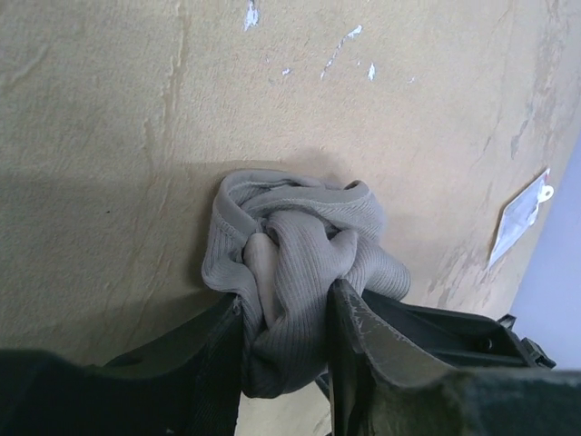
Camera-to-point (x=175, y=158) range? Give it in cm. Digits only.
12.2
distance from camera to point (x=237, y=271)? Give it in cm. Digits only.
13.1
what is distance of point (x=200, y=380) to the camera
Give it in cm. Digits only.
7.3
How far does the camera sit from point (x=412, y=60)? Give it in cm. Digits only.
19.5
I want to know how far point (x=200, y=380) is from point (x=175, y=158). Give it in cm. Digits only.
7.1
